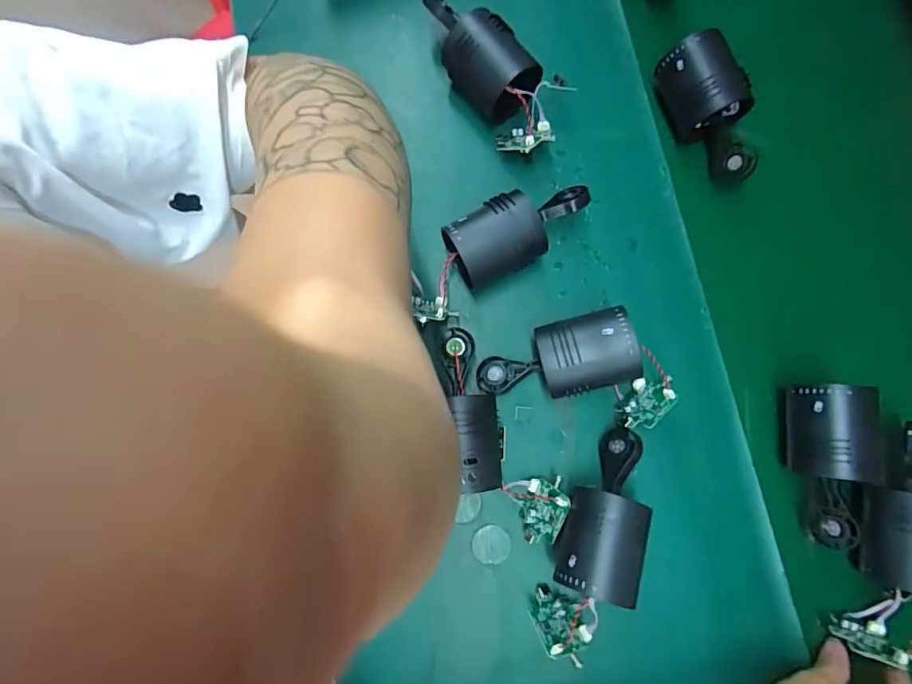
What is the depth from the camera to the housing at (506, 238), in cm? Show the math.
Edge pixels: (454, 262), (588, 190)
Real size across the view ~ 11.9 cm
Size in pixels = sqrt((588 - 454)**2 + (262 - 190)**2) = 152 px
Focal length ~ 470 px
Depth = focal length * real size / size in pixels = 470 * 11.9 / 152 = 36.8 cm
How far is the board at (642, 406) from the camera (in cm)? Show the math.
Edge pixels: (615, 404), (675, 404)
Real size across the view ~ 4.5 cm
Size in pixels = 675 - 615 = 60 px
Depth = focal length * real size / size in pixels = 470 * 4.5 / 60 = 35.2 cm
